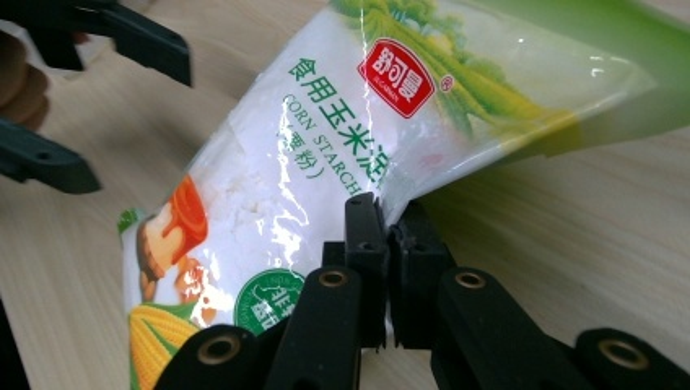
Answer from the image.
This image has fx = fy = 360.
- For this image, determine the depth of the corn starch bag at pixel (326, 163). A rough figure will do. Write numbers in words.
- One hundred six millimetres
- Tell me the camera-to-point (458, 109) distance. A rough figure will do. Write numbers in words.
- Ninety-four millimetres
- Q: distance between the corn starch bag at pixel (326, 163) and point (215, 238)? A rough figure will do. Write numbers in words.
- Thirty-eight millimetres
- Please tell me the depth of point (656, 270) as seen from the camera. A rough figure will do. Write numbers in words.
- One hundred seventeen millimetres
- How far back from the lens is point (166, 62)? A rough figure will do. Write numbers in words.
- One hundred sixty-nine millimetres
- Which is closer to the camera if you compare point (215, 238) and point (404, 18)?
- Point (215, 238)
